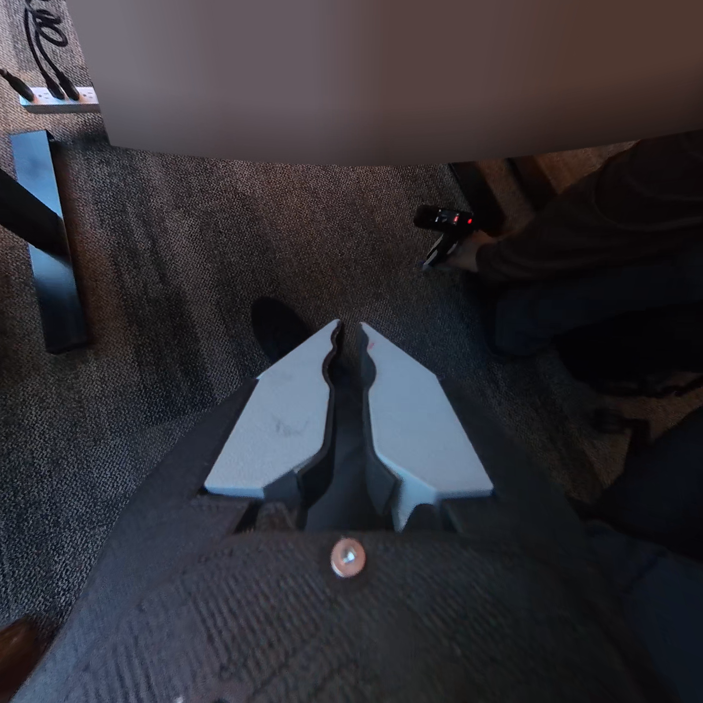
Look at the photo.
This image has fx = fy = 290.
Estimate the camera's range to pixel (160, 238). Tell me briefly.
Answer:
About 70.8 cm from the camera.
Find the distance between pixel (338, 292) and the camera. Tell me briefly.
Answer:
Somewhere near 73.1 cm.
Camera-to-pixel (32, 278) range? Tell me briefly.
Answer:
Maybe 65.0 cm.
